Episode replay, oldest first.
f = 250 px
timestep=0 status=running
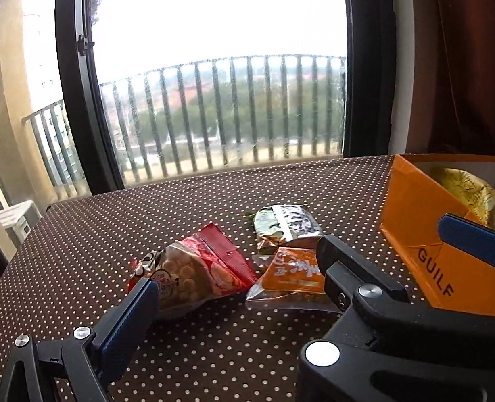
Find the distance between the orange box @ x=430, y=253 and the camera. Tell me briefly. 200 mm.
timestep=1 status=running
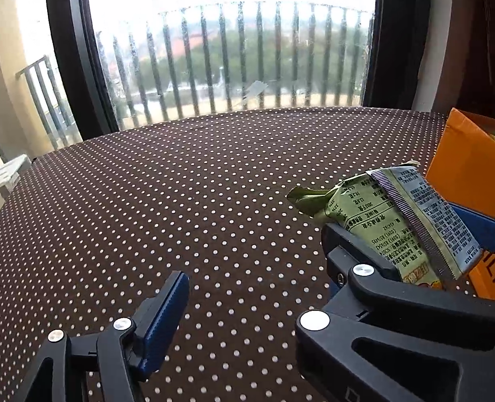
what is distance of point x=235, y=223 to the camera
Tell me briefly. About 227 mm from the camera.
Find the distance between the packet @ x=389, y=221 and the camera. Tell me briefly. Somewhere near 107 mm.
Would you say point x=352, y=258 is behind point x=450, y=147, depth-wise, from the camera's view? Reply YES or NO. NO
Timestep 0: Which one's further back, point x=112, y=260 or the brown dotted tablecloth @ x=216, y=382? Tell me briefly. Point x=112, y=260, it's more distant.
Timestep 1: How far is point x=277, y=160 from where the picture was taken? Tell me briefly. The depth is 296 mm.
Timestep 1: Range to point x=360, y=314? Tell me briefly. About 69 mm.
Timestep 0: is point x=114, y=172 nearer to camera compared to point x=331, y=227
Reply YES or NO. NO
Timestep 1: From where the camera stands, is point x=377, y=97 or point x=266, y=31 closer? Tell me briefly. Point x=266, y=31 is nearer.
